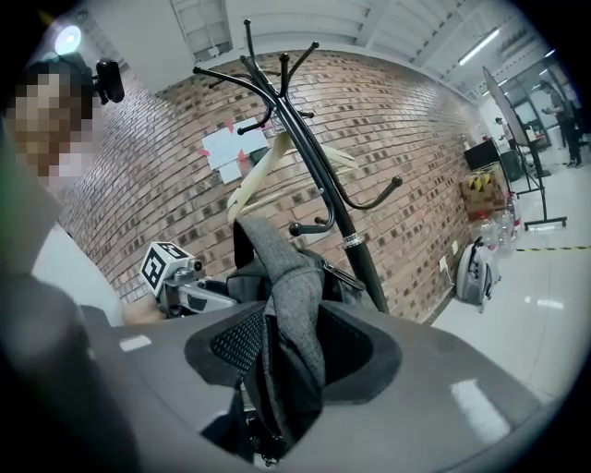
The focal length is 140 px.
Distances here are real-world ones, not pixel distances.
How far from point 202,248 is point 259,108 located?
78.5 centimetres

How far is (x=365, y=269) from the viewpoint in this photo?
0.910ft

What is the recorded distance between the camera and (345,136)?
0.643m

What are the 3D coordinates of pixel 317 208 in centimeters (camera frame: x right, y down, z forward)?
(9.3, -11.9, 60.8)

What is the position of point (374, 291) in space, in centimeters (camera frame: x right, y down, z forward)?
(17.7, 12.7, 27.9)

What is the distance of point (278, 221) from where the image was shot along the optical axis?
59.0cm

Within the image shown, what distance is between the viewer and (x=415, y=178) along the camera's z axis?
2.280 ft

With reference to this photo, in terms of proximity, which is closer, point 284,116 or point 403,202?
point 284,116

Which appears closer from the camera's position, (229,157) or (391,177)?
(229,157)

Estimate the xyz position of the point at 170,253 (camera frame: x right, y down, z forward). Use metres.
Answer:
(-0.210, 0.031, 0.186)

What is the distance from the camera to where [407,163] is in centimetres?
69.2

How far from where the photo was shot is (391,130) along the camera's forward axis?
0.690 meters

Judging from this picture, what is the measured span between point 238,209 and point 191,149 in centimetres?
60.4

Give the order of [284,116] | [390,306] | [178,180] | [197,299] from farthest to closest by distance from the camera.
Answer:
[390,306], [178,180], [284,116], [197,299]

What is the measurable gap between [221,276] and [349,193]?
70.3 cm

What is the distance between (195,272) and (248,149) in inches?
23.66

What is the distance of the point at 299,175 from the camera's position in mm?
604

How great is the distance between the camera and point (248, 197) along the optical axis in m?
0.314

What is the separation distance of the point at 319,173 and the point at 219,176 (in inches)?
20.30

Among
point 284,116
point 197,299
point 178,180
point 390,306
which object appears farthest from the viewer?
point 390,306

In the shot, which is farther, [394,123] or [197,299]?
[394,123]

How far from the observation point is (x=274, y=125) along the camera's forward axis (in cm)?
60.1

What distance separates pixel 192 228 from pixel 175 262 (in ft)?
1.529
